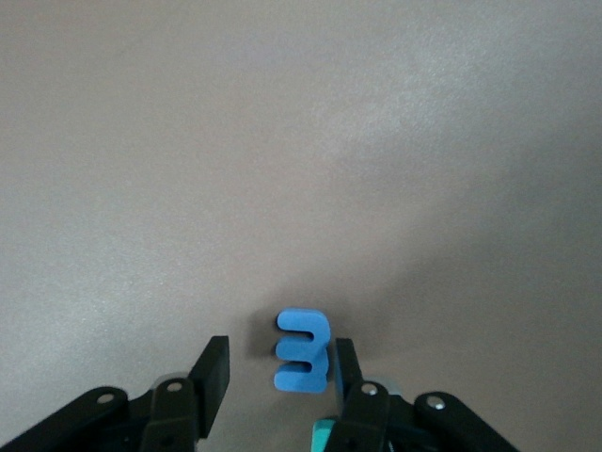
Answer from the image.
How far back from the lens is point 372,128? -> 0.168 m
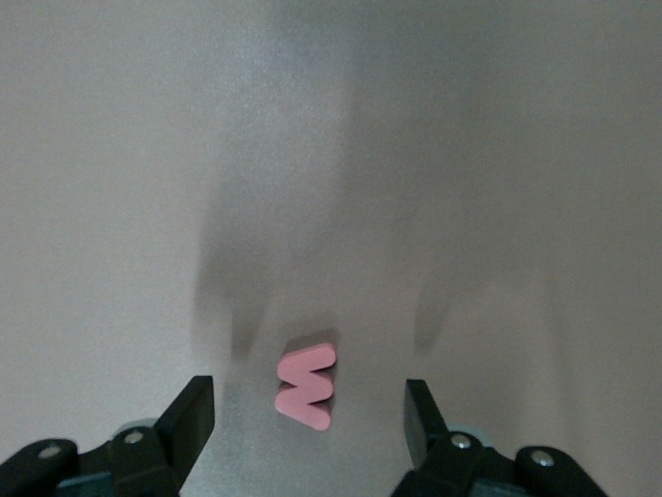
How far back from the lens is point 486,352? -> 0.177 m
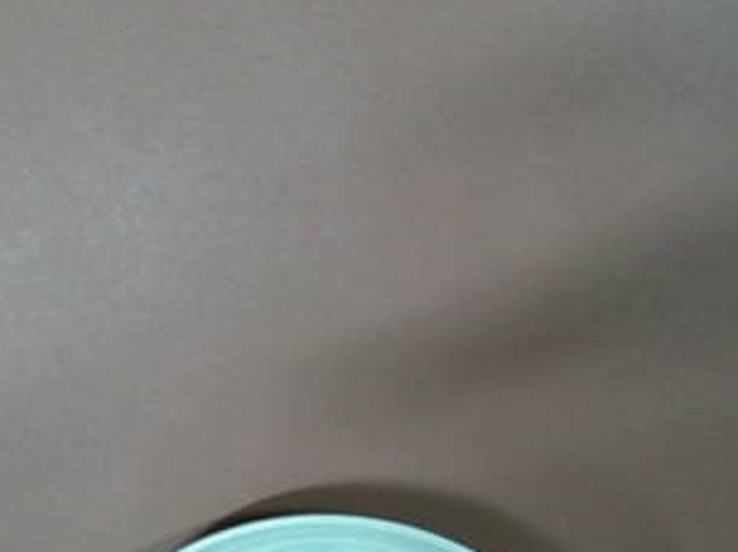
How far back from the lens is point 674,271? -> 0.314 m
